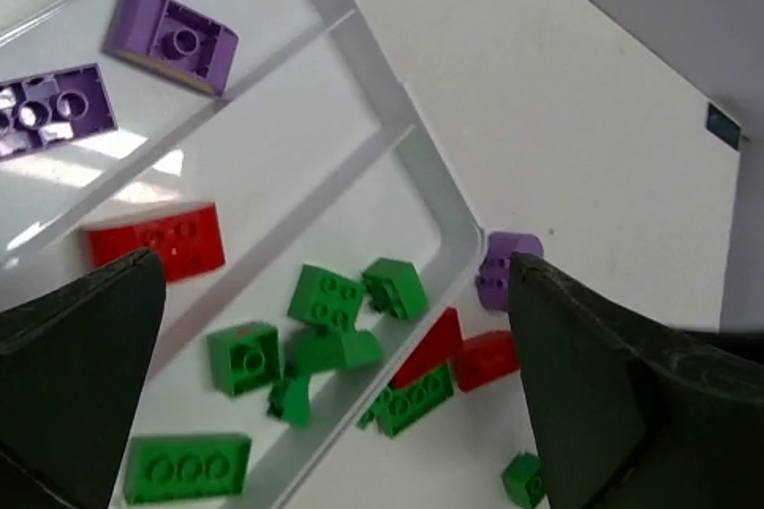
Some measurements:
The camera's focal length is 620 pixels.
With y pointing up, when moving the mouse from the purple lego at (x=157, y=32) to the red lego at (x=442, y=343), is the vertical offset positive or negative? Negative.
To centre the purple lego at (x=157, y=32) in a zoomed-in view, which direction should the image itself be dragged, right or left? Right.
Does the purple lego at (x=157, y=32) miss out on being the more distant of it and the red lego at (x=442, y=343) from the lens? Yes.
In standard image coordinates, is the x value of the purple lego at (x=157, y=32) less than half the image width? Yes.
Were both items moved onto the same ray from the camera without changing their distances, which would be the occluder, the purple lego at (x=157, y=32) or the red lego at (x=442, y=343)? The purple lego.
